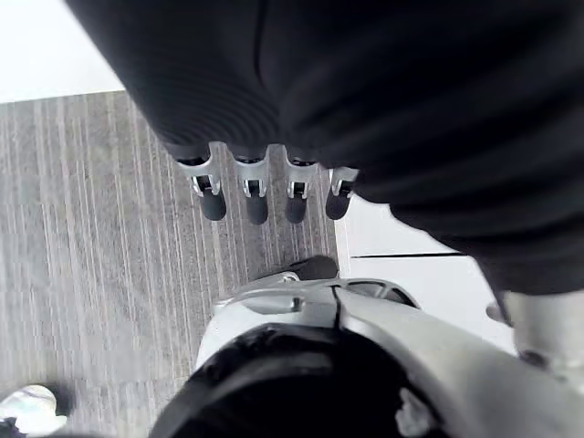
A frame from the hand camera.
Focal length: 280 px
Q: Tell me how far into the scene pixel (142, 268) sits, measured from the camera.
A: approximately 60.1 cm
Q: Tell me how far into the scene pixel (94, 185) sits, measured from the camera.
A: approximately 58.9 cm
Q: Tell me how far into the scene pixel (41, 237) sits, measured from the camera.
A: approximately 58.1 cm
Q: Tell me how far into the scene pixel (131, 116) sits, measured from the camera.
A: approximately 59.4 cm
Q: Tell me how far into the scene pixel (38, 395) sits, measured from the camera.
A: approximately 56.2 cm
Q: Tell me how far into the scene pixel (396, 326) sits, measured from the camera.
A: approximately 8.7 cm
